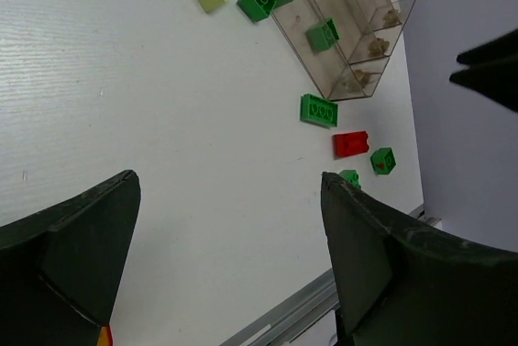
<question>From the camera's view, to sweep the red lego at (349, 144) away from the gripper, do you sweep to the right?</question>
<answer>Yes</answer>
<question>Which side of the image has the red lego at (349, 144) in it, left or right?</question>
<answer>Right</answer>
